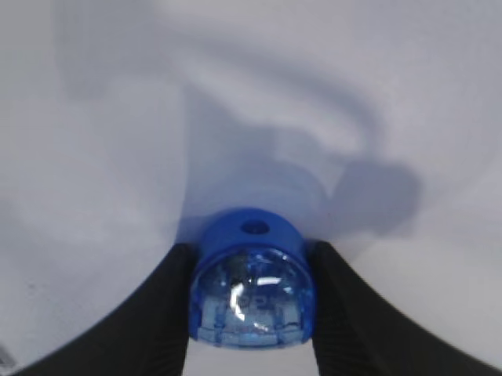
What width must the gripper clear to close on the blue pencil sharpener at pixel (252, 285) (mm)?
About 31 mm, judging by the image.
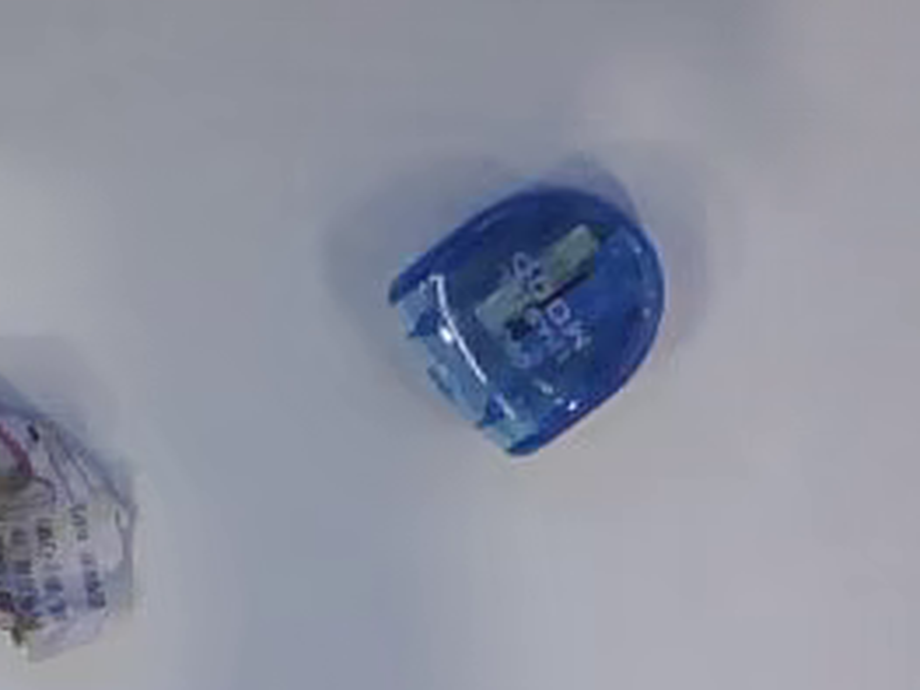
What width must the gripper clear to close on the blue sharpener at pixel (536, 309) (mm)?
About 40 mm, judging by the image.
